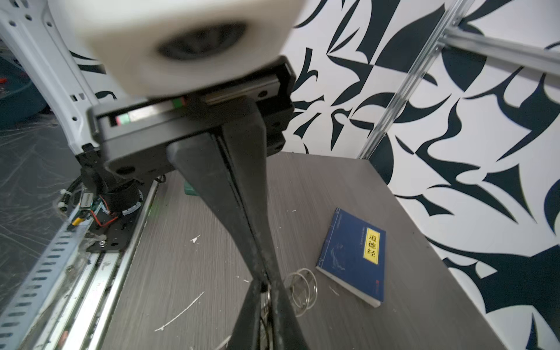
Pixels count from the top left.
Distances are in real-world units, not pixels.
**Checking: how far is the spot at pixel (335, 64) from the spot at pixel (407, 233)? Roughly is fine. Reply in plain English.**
Approximately 50 centimetres.

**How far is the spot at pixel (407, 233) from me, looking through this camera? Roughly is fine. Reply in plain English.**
54 centimetres.

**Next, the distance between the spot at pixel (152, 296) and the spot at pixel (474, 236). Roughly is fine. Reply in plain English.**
70 centimetres

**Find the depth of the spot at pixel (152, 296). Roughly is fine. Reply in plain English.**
Around 31 centimetres.

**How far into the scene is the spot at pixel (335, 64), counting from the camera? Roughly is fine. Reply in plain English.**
Estimated at 59 centimetres.

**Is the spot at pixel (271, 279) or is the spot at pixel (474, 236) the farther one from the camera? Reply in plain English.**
The spot at pixel (474, 236), I'd say.

